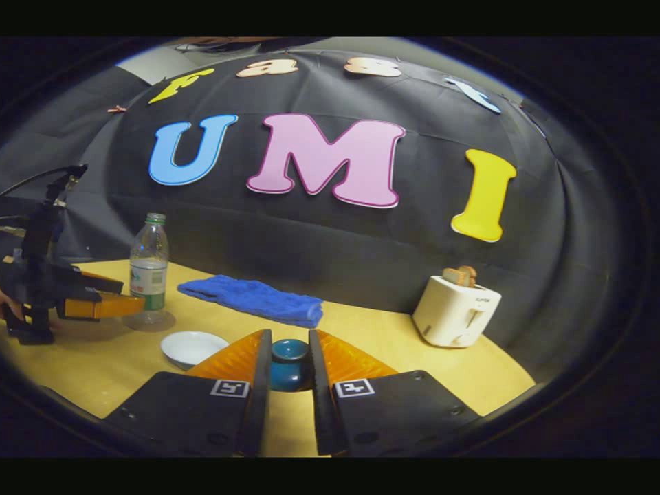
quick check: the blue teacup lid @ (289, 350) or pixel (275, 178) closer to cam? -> Closer: the blue teacup lid @ (289, 350)
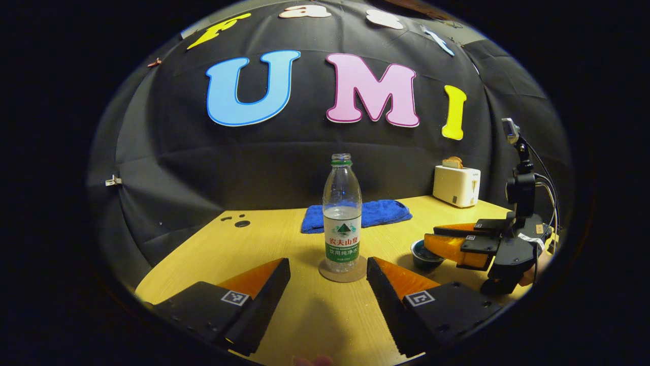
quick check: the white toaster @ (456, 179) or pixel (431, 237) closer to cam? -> Closer: pixel (431, 237)
